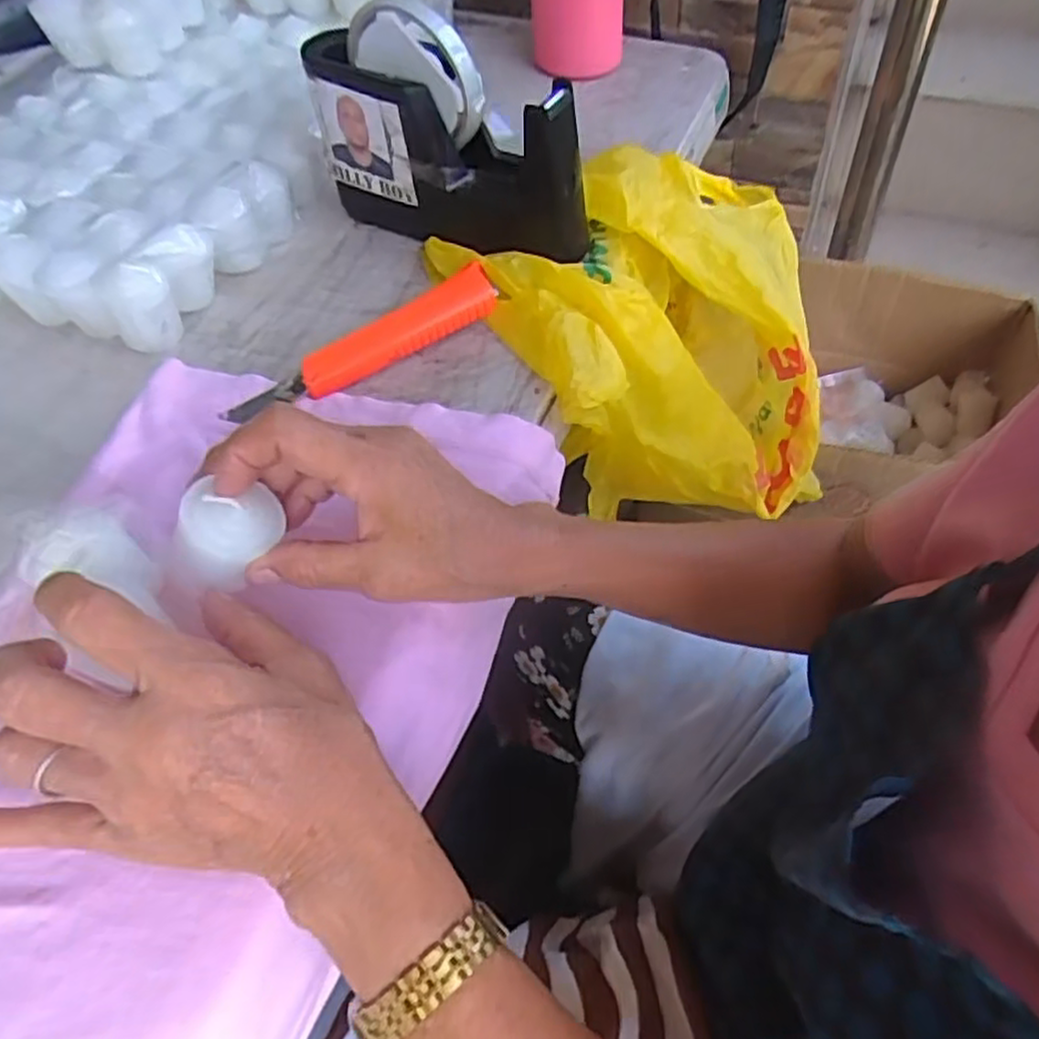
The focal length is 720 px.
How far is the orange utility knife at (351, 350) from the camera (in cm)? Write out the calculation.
Edge pixels: (238, 424), (490, 281)
Actual size across the line of sight: about 16.5 cm
Apparent size = sqrt((490 - 238)^2 + (424 - 281)^2) = 290 px
Depth = focal length * actual size / apparent size = 720 * 16.5 / 290 = 41.0 cm
